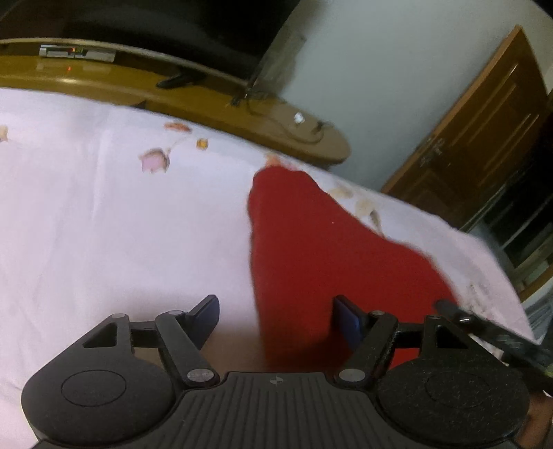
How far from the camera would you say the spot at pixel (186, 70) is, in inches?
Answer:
Roughly 21.4 inches
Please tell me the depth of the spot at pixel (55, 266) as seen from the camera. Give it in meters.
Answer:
Roughly 0.101 meters
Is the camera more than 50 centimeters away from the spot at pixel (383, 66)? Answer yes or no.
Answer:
Yes
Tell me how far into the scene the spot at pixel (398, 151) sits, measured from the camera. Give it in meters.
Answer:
Roughly 1.169 meters
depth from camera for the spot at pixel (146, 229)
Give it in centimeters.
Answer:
Roughly 15.2 centimeters
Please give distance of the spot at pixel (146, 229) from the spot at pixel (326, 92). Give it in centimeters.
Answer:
Roughly 97.7 centimeters
